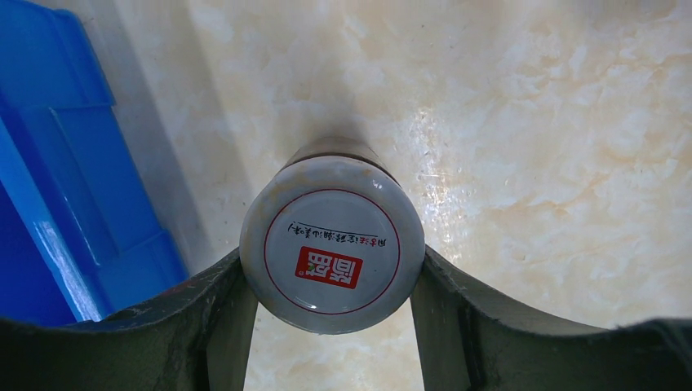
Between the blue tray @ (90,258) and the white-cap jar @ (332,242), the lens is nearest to the white-cap jar.
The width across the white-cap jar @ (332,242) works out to 6 cm.
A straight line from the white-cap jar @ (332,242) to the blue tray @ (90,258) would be 12 cm long.
